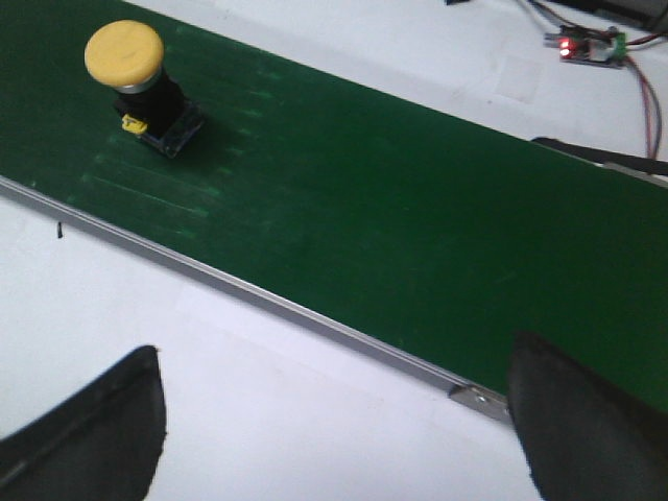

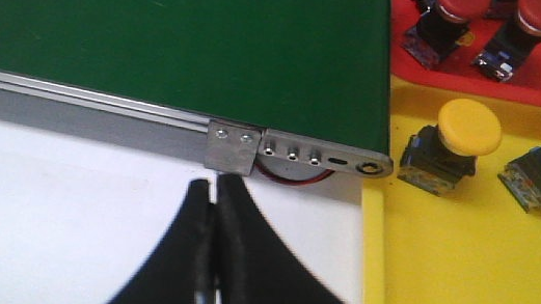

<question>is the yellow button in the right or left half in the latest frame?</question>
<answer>right</answer>
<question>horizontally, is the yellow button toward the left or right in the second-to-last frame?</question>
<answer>left</answer>
